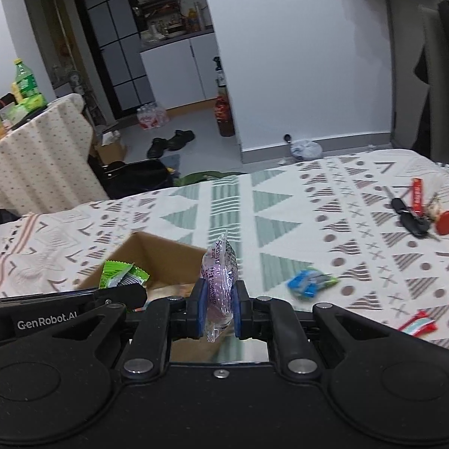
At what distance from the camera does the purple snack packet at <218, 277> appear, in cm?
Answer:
13.3 centimeters.
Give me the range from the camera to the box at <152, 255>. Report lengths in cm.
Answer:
38.2 centimeters.
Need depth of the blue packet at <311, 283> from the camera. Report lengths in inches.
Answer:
12.4 inches.
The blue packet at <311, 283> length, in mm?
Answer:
49 millimeters.
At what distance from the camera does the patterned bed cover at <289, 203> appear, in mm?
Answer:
485 millimeters.
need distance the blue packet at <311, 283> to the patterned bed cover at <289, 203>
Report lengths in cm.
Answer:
19.9 centimeters.
